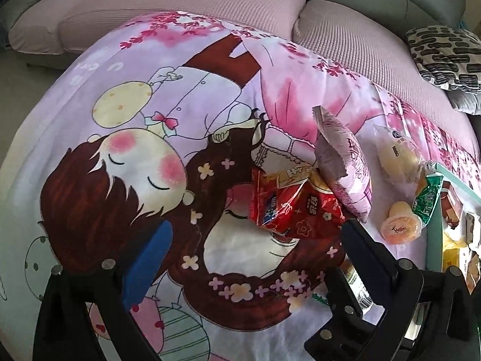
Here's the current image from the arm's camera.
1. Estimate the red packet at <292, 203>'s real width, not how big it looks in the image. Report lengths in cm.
~6.1 centimeters
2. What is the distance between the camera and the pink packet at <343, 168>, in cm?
~12.5 centimeters
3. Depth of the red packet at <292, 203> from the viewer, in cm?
~13.2 centimeters
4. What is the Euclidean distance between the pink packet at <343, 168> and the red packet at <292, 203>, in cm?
~4.0 centimeters
